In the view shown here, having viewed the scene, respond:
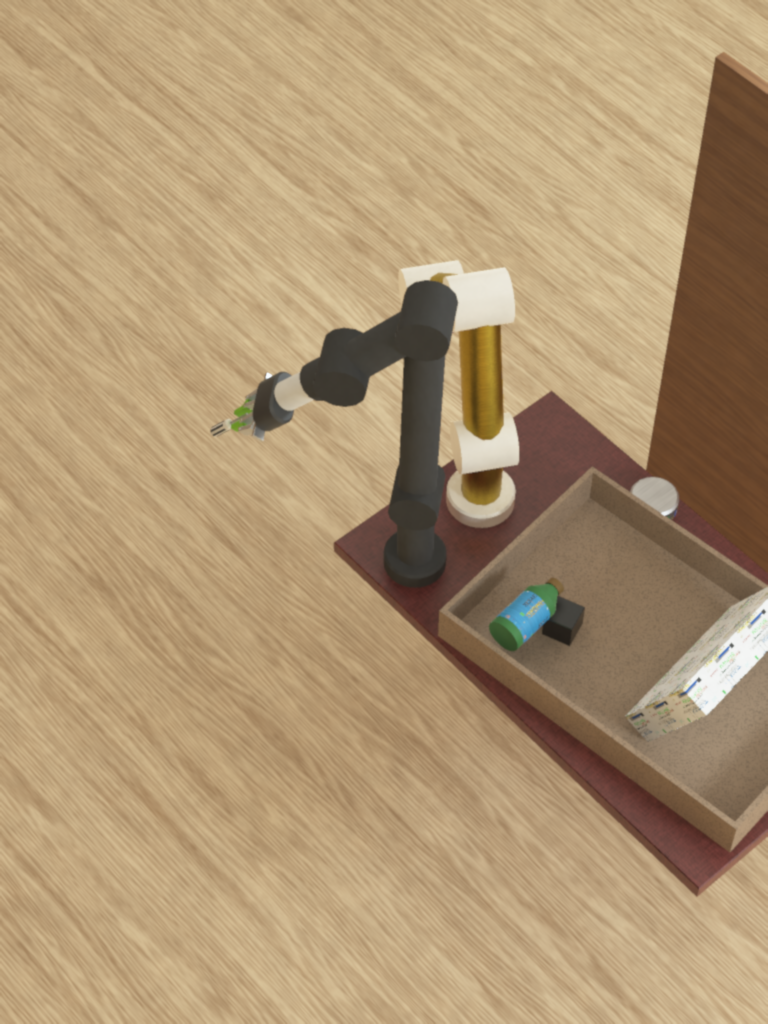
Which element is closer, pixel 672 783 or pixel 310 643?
pixel 672 783

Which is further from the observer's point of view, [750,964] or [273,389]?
[750,964]

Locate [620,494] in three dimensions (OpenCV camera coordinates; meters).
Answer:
(0.403, -0.030, 3.741)

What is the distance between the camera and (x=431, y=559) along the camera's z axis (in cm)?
369.7

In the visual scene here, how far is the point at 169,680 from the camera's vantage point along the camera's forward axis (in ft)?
14.47

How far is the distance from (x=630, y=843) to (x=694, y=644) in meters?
0.73

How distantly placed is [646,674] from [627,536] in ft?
0.92

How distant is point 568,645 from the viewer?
3.63 m

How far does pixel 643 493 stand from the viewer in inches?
148.91

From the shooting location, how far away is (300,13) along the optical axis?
559.8 centimetres

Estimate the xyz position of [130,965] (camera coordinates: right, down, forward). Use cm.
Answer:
(-46.7, 83.5, 404.4)

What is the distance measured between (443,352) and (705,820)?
33.17 inches

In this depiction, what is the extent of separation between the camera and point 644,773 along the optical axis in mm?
3446

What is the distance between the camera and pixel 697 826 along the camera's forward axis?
3434 millimetres

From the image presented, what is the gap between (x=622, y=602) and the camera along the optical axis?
3686 mm

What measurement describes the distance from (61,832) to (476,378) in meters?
1.30
